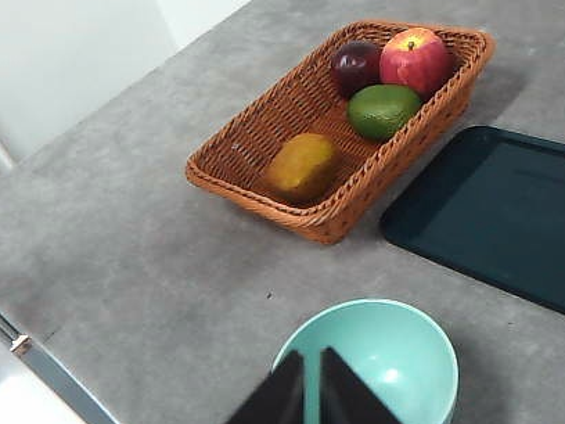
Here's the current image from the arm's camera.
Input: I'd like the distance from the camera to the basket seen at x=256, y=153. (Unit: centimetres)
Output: 65.1 cm
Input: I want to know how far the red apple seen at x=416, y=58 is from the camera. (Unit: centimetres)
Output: 59.6 cm
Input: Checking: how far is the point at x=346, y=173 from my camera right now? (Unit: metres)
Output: 0.603 m
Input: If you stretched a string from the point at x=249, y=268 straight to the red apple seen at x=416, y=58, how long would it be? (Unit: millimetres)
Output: 255 mm
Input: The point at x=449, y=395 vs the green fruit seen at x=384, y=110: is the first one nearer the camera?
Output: Yep
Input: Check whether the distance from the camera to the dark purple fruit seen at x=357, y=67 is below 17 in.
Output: Nope
